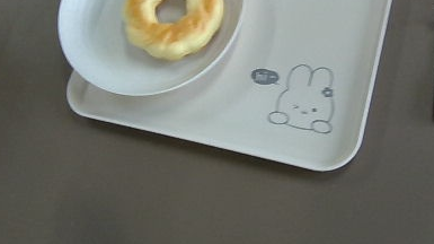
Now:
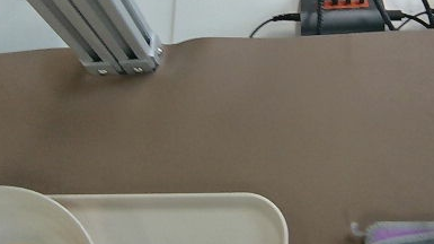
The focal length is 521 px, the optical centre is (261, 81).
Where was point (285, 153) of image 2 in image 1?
out of view
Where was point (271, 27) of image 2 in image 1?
out of view
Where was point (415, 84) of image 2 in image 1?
out of view
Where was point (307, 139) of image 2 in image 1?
out of view
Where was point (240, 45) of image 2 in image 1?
out of view
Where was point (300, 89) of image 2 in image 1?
out of view
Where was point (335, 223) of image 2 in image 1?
out of view
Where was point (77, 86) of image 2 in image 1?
out of view
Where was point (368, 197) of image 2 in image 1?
out of view
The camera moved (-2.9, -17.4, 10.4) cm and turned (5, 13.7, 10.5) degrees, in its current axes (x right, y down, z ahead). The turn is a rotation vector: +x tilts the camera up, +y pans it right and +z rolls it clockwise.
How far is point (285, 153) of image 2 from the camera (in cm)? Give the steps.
In image 1: out of view, so can't triangulate
Depth by eye ≈ 44.4 cm
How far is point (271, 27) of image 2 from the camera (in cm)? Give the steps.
In image 1: out of view, so can't triangulate
Depth by eye ≈ 61.2 cm
